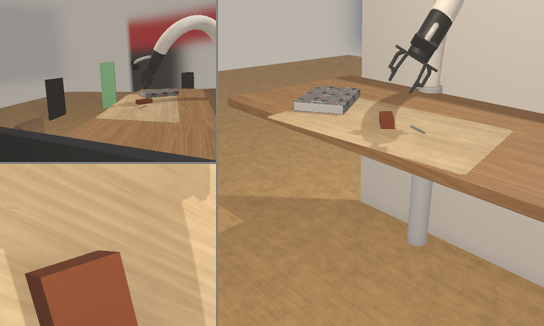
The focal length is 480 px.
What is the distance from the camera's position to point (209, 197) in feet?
0.82

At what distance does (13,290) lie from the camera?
0.21 m

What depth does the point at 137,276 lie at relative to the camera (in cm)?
23.2

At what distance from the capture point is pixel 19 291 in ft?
0.68

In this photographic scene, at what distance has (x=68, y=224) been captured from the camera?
0.22m

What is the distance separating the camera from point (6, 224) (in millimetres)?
205
